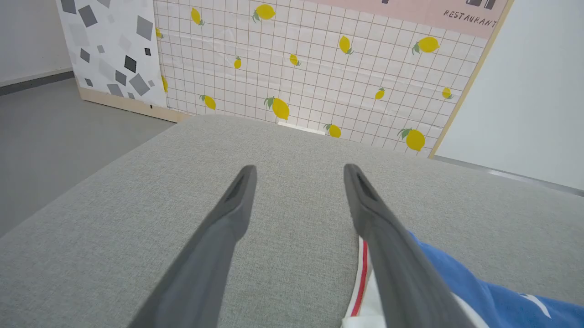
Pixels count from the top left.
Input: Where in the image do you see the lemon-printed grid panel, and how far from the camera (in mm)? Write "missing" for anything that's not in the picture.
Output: 320,69, 873 mm
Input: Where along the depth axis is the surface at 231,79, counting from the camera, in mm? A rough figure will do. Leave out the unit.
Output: 968
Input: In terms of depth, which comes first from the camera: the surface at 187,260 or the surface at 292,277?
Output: surface at 187,260
